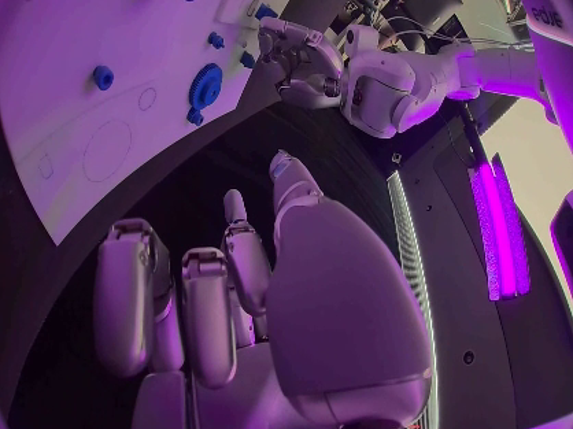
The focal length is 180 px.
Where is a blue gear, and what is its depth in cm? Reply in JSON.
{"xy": [204, 89], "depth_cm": 21.4}
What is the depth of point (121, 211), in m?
0.22
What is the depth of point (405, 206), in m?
2.02
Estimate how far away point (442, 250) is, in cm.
131.0
